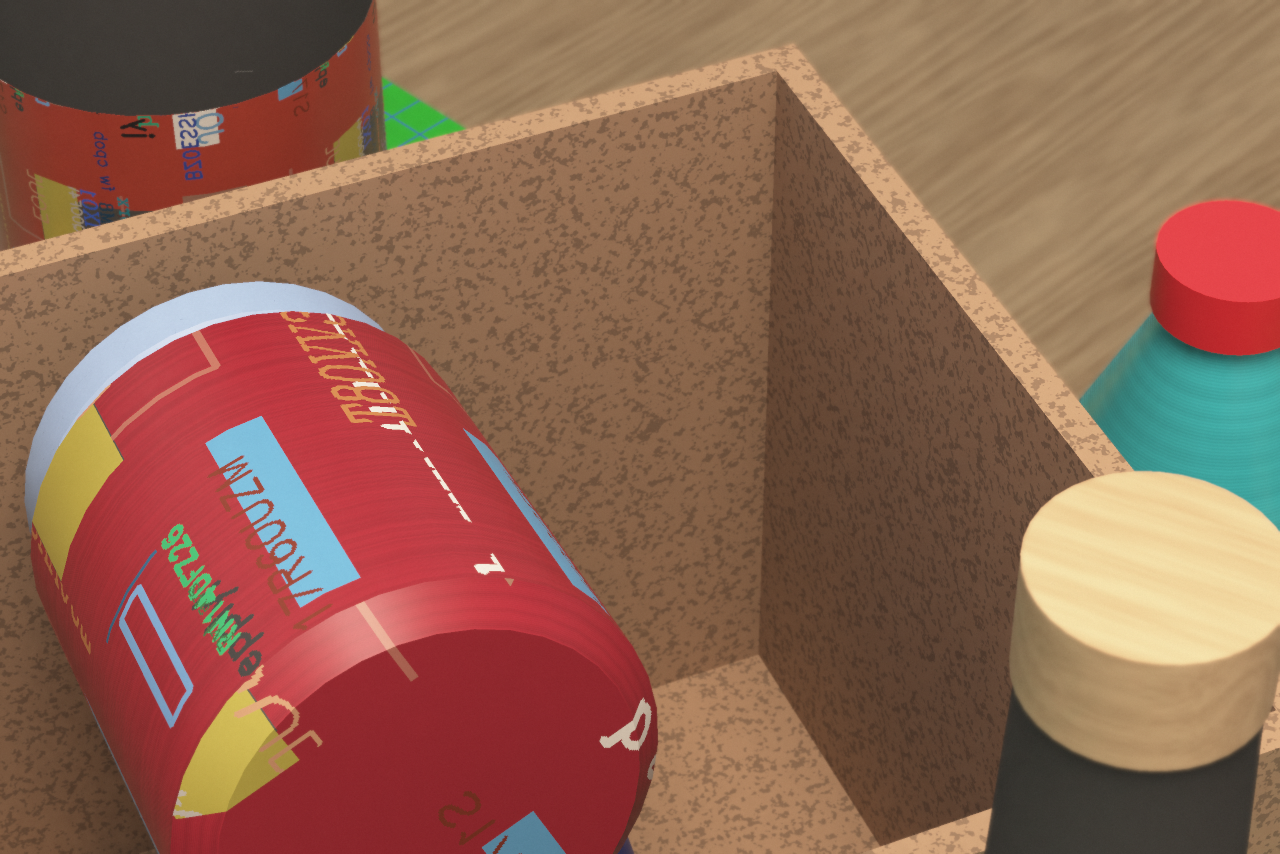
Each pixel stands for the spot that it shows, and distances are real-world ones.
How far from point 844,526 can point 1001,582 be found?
75 millimetres

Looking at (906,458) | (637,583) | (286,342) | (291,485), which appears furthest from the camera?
(637,583)

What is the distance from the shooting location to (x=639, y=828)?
72.0 centimetres

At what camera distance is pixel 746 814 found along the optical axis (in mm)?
723

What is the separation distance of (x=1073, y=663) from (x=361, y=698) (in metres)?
0.188

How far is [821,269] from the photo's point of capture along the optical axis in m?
0.653

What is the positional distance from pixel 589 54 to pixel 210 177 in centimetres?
135.1

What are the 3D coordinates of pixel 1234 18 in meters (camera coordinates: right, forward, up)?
(0.370, 2.037, 0.254)

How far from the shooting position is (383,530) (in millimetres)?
531

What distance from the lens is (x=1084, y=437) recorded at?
0.567 metres

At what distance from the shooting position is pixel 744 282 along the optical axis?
680 mm

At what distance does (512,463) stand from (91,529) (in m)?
0.138

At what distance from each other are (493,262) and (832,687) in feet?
0.439

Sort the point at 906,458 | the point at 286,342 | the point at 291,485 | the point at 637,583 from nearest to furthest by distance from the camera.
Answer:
1. the point at 291,485
2. the point at 286,342
3. the point at 906,458
4. the point at 637,583

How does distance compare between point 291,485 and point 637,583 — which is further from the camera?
point 637,583

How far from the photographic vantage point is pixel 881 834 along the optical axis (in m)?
0.713

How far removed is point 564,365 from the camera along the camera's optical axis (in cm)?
67.4

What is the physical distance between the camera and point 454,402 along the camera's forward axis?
0.593 metres

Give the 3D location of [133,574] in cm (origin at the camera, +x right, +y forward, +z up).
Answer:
(-8.5, 55.0, -2.5)

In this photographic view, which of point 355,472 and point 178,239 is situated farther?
point 178,239

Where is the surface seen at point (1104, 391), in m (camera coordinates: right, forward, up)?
(0.091, 0.638, 0.007)

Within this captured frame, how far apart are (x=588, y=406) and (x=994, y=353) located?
0.124 metres

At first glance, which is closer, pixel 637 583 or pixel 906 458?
pixel 906 458
